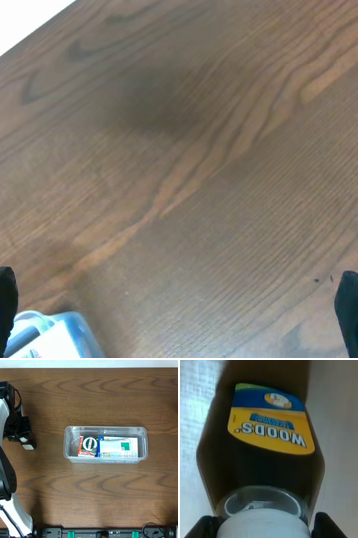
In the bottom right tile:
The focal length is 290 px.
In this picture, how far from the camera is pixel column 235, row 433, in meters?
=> 0.109 m
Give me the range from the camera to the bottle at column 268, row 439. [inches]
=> 4.3 in
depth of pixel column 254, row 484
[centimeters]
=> 9.3 cm
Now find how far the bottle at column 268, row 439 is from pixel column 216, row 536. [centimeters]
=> 4.0 cm
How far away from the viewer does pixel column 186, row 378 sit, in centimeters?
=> 15.8 cm
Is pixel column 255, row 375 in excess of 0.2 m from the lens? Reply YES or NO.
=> NO
